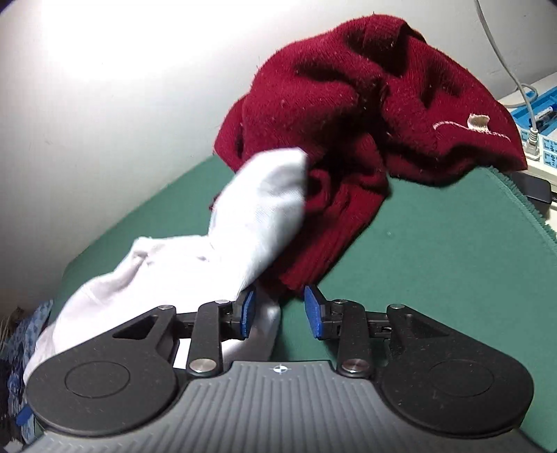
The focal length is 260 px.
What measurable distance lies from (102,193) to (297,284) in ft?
1.53

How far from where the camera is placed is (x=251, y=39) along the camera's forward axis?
30.0cm

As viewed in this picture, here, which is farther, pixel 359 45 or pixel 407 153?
pixel 407 153

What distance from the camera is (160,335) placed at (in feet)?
0.23

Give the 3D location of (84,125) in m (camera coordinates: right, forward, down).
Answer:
(-0.343, 0.333, -0.176)

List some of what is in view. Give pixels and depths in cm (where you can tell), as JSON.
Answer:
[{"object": "blue box", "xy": [536, 115]}, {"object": "grey cable", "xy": [509, 71]}, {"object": "white shirt", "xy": [258, 209], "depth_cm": 14.9}, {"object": "crumpled dark red sweater", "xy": [366, 115], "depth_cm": 17.4}, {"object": "green cover", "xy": [435, 251], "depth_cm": 15.6}]

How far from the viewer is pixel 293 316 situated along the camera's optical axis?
0.586ft

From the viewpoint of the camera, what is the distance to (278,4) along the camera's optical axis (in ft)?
0.86

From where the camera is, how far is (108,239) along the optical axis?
44.4 cm

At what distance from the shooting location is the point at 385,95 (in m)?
0.17

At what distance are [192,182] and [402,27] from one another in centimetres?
35.5

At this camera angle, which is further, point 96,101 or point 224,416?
point 96,101

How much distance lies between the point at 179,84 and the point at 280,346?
0.37 meters

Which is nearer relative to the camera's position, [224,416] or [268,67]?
[224,416]

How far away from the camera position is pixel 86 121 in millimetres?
329

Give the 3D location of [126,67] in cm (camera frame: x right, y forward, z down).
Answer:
(-23.3, 28.9, -24.2)

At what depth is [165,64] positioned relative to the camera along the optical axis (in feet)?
0.99

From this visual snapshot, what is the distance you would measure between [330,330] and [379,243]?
107 millimetres
